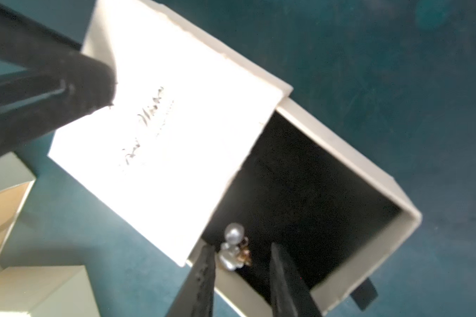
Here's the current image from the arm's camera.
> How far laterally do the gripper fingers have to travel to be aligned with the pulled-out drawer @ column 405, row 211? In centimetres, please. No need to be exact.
6 centimetres to the right
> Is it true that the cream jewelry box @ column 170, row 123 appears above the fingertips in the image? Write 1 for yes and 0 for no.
1
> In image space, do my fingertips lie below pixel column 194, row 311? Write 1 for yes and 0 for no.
0
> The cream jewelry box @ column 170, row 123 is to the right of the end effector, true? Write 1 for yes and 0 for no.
0
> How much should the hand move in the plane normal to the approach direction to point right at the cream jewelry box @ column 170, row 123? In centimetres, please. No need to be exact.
2 centimetres to the left, 5 centimetres up
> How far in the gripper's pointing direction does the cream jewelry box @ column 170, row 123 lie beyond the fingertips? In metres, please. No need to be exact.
0.02 metres
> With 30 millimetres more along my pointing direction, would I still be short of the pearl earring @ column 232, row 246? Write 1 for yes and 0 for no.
0
